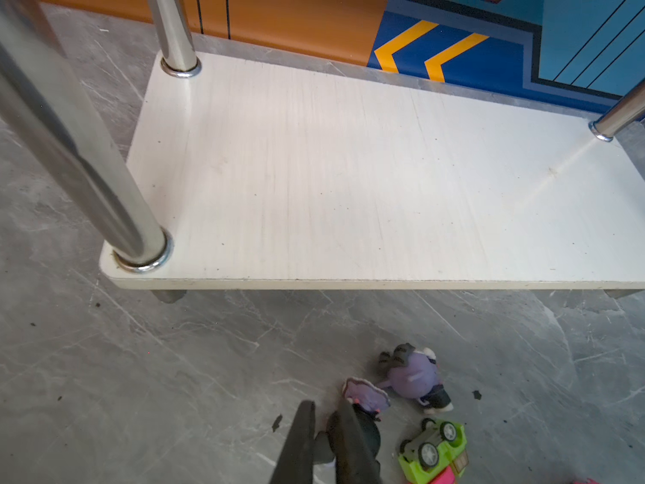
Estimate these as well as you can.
Prompt: What advance is still needed to bring the fingertips level with the green car in inches?
Response: roughly 2.1 inches

Prompt: my fingertips and the purple figurine at pixel <408, 368>: how far apart in inches?
Response: roughly 5.0 inches

Prompt: Would you say the end effector should go up or down, in its camera view, to point directly at the green car?
Response: down

Prompt: Tell me the sideways offset of the green car relative to the end effector. (Unit: inches)
Response: right 3.0 inches

